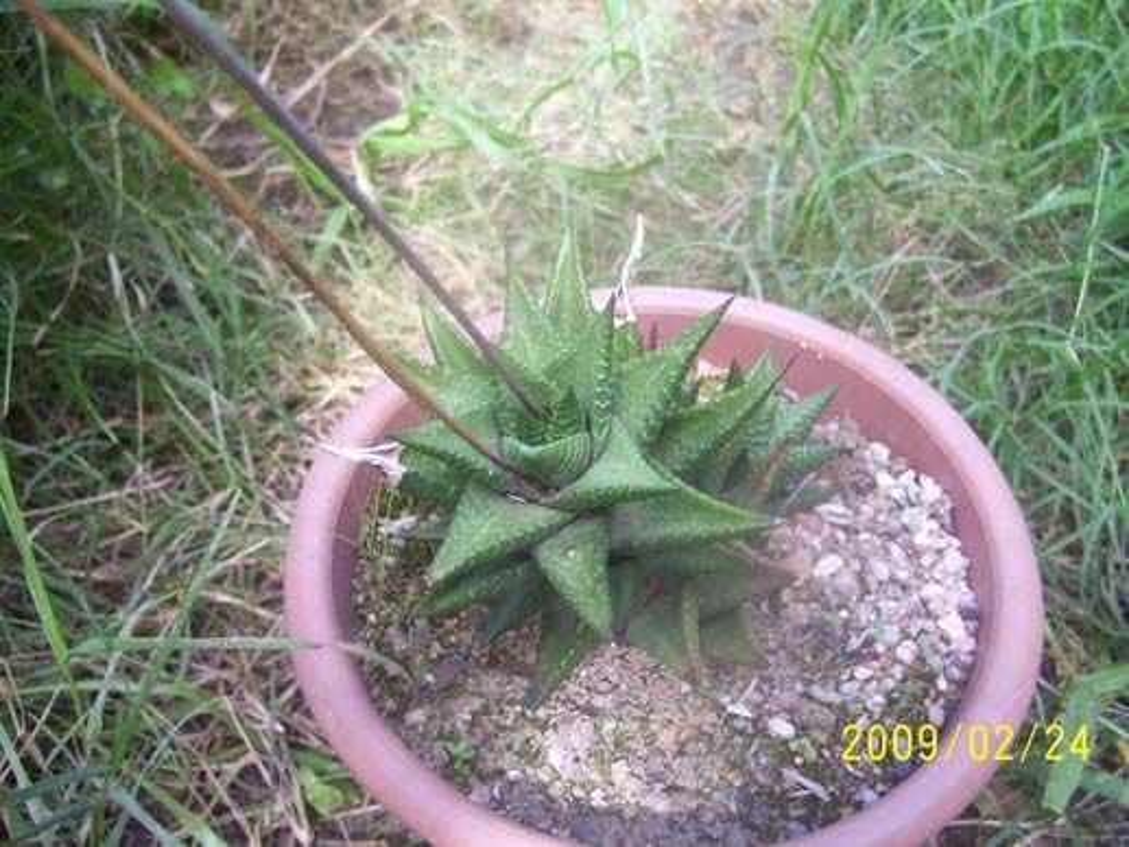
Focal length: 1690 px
Input: How wide does the rosette of leaves at (605, 483) measure (cm)? Roughly is fine. Leave out the unit.
Output: 10
Input: the depth at the green pointed leaf at (680, 522) (cm)? Roughly is fine. Leave out the unit.
Output: 42
Input: What's the depth of the rosette of leaves at (605, 483) in this frame (cm)? Roughly is fine. Leave out the unit.
Output: 41
